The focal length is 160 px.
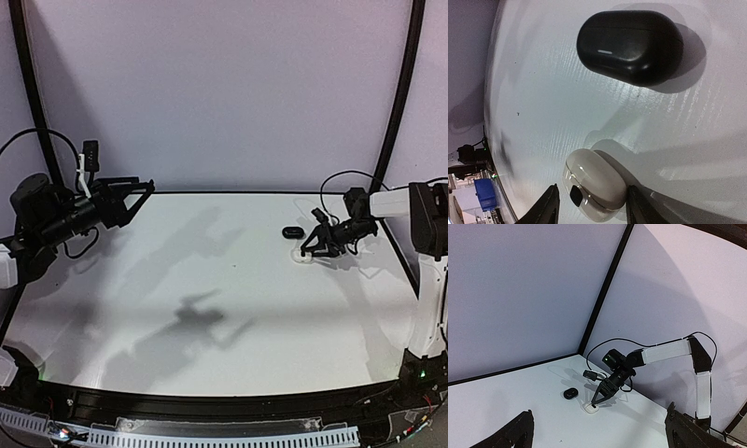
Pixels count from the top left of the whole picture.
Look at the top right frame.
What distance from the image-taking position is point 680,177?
7.2 centimetres

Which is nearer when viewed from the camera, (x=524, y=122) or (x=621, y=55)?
(x=621, y=55)

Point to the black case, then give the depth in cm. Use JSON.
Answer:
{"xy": [630, 47], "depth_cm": 6.5}

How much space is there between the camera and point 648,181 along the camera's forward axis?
86mm

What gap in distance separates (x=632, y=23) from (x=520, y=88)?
20.7 centimetres

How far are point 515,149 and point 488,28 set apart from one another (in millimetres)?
706

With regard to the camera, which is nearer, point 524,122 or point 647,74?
point 647,74

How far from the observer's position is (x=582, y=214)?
13.4 centimetres

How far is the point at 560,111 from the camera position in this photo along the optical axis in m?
0.147

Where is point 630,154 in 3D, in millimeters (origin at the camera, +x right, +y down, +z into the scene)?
(23, 26, 95)

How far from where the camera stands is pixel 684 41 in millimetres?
67

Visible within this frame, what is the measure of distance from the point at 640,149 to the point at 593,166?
0.097 ft

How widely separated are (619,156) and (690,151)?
0.152ft

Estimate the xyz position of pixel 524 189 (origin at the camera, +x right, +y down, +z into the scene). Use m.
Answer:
(-0.128, 0.144, 0.255)

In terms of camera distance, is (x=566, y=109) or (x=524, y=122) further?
(x=524, y=122)

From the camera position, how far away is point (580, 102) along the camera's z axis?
0.126m

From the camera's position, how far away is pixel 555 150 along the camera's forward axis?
0.157 metres

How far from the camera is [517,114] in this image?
241mm

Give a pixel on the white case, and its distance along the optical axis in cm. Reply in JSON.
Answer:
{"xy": [595, 182], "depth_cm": 8.7}
